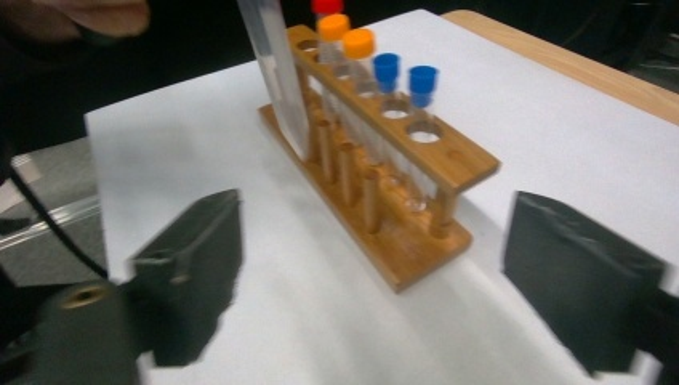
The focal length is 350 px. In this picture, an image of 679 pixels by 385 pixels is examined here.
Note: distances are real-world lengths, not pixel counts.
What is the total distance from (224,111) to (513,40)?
424 mm

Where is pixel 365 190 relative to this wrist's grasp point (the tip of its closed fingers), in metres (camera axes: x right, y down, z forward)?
(0.008, -0.008, 0.106)

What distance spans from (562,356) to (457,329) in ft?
0.20

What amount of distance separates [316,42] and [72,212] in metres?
1.23

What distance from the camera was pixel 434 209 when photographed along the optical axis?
9.07 inches

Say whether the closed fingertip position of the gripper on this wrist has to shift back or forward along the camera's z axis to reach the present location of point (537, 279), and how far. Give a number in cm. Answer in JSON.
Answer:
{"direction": "back", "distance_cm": 2.9}

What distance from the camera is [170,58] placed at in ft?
3.53

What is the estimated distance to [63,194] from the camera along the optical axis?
123.3 cm

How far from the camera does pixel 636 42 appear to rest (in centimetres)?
128.9

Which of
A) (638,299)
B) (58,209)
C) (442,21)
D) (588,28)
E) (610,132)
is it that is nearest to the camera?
(638,299)

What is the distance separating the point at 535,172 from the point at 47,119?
1440 mm

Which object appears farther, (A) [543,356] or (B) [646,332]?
(A) [543,356]

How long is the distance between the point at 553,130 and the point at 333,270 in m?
0.26

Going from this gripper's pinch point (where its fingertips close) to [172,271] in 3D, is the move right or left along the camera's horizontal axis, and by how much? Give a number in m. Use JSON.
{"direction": "left", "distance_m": 0.039}

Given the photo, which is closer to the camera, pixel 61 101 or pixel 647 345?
pixel 647 345

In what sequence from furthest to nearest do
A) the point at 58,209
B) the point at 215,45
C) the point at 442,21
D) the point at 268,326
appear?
1. the point at 58,209
2. the point at 215,45
3. the point at 442,21
4. the point at 268,326

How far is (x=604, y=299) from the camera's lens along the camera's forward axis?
6.5 cm

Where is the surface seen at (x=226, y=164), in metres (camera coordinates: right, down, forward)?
(-0.107, -0.026, 0.333)

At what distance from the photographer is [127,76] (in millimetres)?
1095

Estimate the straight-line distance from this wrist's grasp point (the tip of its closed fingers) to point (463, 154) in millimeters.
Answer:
109

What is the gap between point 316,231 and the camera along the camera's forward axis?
273 millimetres

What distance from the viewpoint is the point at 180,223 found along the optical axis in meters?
0.08

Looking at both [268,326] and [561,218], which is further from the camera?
[268,326]

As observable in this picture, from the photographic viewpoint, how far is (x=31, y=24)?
0.664ft

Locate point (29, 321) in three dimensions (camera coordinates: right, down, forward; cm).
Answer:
(-26.5, 11.1, 29.7)

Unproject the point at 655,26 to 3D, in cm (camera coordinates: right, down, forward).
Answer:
(112.5, -58.7, 123.2)

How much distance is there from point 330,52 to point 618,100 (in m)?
0.32
